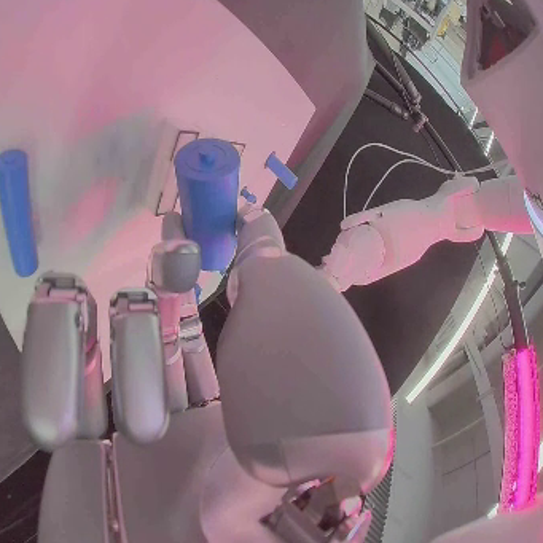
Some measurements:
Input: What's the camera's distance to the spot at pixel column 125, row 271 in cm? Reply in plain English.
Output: Looking through the camera, the spot at pixel column 125, row 271 is about 15.7 cm away.
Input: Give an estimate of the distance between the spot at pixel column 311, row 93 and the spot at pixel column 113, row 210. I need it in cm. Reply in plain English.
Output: A string stretched from the spot at pixel column 311, row 93 to the spot at pixel column 113, row 210 would measure 27.9 cm.
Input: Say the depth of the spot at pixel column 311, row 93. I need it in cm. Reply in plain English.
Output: Measured from the camera, the spot at pixel column 311, row 93 is 26.6 cm away.
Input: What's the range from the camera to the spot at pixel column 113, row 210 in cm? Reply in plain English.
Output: The spot at pixel column 113, row 210 has a depth from the camera of 11.0 cm.
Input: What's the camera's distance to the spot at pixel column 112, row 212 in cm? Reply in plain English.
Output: The depth at the spot at pixel column 112, row 212 is 10.9 cm.
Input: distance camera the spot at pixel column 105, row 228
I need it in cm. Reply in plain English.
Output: By my estimate, the spot at pixel column 105, row 228 is 11.1 cm from the camera.
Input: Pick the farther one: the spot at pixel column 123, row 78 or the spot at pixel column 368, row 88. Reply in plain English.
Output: Between the spot at pixel column 123, row 78 and the spot at pixel column 368, row 88, the object deeper in the scene is the spot at pixel column 368, row 88.
